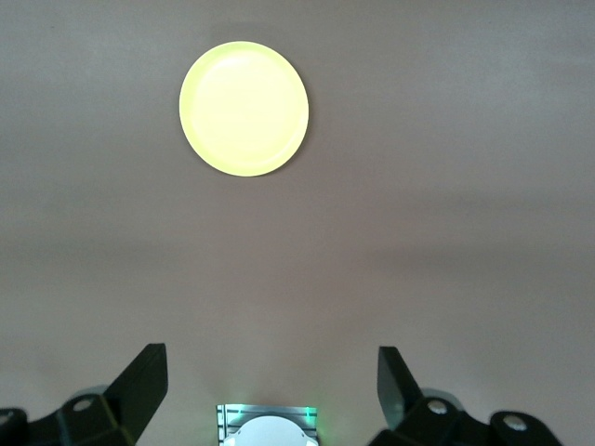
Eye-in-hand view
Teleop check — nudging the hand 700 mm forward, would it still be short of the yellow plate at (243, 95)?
no
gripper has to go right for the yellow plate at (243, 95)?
no
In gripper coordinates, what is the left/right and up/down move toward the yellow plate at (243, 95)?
68 mm left and 204 mm up
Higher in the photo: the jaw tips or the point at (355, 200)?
the point at (355, 200)
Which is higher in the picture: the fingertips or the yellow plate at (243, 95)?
the yellow plate at (243, 95)
